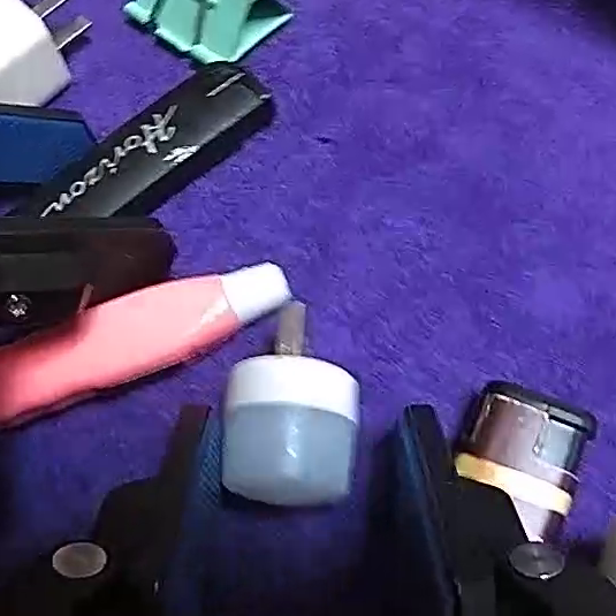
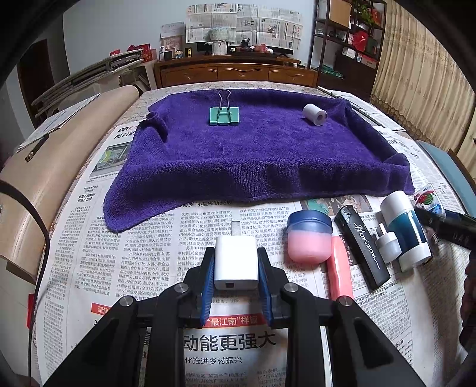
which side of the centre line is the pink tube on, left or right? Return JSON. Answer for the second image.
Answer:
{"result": "right"}
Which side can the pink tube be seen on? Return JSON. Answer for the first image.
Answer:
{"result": "left"}
